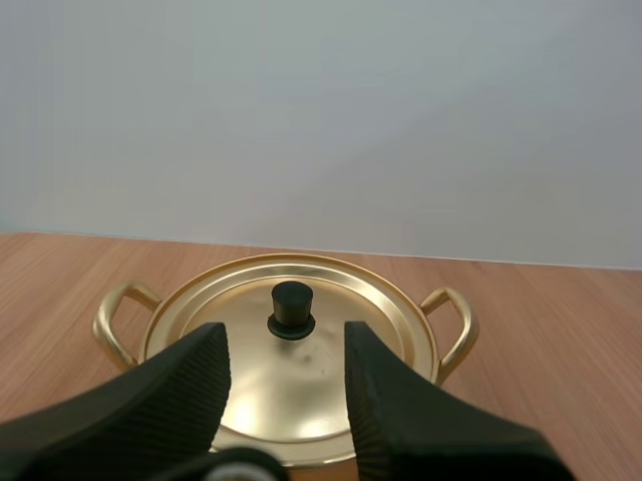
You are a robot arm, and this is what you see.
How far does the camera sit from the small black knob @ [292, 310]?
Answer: 21.4 cm
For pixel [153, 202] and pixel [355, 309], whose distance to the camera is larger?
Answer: pixel [153, 202]
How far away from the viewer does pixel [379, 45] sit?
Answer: 34.4 cm
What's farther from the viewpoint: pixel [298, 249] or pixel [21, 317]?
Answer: pixel [298, 249]
